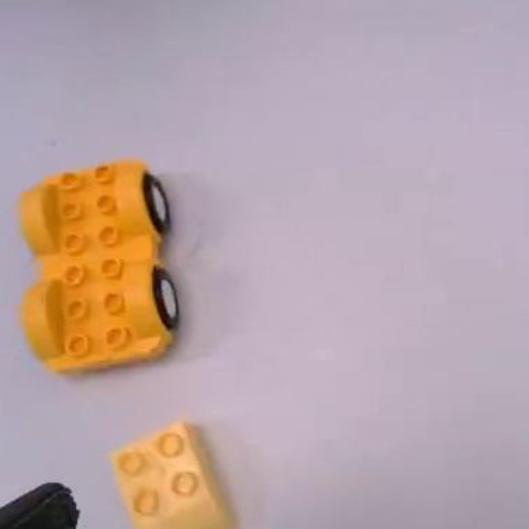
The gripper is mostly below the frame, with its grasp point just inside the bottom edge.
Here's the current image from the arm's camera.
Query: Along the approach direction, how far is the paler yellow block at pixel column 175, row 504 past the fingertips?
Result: 8.5 cm
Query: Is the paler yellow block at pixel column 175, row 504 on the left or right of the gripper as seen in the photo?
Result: left
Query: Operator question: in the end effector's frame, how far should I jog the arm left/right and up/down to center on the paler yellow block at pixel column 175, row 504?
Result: 6.3 cm left; 8.4 cm down
